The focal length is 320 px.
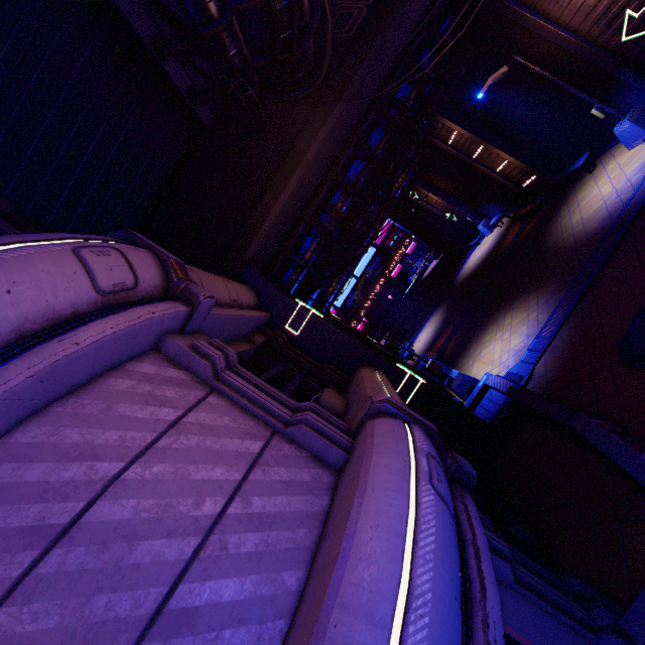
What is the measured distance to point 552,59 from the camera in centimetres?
1280

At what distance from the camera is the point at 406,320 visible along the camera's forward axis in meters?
36.9

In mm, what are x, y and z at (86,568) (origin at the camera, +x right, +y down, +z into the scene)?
(-1874, 1953, 2557)

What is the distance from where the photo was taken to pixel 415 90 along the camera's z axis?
1303cm

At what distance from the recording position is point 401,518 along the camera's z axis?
288 cm

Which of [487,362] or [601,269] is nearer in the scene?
[601,269]

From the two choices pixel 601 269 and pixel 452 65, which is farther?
pixel 452 65

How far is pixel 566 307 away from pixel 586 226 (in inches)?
174

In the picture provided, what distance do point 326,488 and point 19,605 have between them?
2.76m

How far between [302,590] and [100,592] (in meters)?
1.65

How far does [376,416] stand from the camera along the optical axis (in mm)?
4527

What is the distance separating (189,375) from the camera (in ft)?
14.3

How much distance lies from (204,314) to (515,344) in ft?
37.2

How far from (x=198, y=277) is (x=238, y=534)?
4397 mm

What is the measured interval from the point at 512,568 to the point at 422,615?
2.80 metres

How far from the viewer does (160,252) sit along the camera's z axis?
490 centimetres

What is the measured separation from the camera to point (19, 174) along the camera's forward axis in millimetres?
6379

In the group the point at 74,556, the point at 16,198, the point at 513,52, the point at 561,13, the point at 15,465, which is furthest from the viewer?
the point at 513,52

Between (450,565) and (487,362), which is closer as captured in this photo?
(450,565)

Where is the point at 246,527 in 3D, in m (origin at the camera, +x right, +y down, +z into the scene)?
(-0.74, 2.00, 3.15)

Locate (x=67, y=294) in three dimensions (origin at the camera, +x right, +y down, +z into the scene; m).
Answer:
(-2.65, -0.29, 3.35)

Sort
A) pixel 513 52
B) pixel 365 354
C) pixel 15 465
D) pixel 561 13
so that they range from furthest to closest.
pixel 513 52 > pixel 561 13 > pixel 365 354 > pixel 15 465

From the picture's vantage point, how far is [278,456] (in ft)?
13.1
